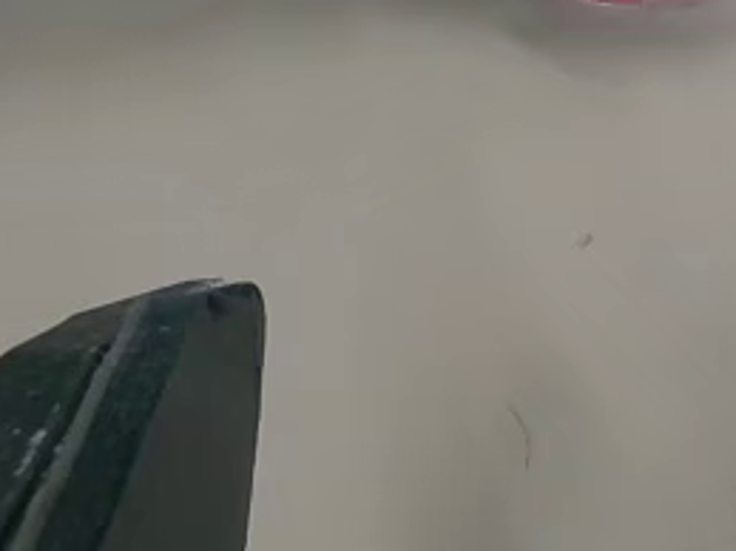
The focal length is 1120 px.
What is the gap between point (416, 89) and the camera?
25.2cm

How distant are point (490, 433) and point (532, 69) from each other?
0.364 ft

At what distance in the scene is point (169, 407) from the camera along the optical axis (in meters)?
0.08

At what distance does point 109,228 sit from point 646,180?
10.5 centimetres

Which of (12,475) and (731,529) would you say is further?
(731,529)

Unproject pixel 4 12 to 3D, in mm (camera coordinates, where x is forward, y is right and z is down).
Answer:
(279, -86, -63)

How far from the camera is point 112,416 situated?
0.07 m

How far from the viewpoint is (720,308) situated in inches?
7.64

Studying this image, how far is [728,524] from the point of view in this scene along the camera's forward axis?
16.0 cm

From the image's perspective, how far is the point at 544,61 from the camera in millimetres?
259

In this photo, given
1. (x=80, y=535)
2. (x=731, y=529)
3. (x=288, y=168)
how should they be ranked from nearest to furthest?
(x=80, y=535), (x=731, y=529), (x=288, y=168)

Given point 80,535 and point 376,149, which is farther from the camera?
point 376,149

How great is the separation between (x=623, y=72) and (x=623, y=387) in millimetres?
101

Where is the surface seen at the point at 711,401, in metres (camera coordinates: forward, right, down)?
(0.178, 0.056, 0.021)

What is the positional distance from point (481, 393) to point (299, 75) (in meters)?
0.10

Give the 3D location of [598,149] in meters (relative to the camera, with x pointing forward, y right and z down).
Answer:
(0.232, 0.049, -0.027)

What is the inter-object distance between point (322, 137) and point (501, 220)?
0.04 m

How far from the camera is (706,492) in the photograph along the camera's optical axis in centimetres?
16.4

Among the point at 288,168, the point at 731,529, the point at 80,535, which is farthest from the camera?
the point at 288,168

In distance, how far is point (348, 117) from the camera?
24.3 centimetres

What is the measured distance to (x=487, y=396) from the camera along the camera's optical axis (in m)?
0.18

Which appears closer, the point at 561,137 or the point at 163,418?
the point at 163,418

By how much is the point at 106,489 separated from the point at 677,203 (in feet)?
0.56
